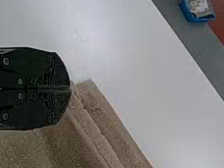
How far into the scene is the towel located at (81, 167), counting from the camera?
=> 241 millimetres
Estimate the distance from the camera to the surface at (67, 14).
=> 322 millimetres
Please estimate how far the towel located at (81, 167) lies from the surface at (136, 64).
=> 171 millimetres
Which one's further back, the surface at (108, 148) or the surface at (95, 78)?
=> the surface at (95, 78)
